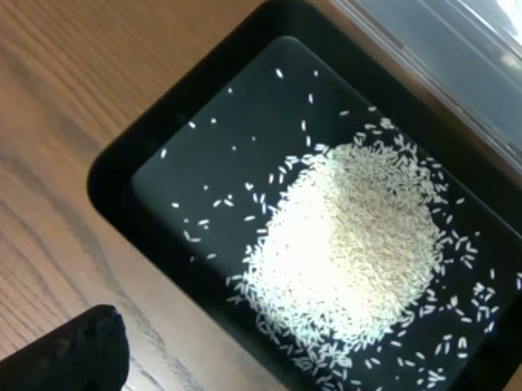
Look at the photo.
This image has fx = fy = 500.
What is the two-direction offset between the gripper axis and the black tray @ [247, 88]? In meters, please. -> left: 0.061 m, down: 0.044 m
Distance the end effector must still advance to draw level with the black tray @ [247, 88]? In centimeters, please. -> 26.9 cm
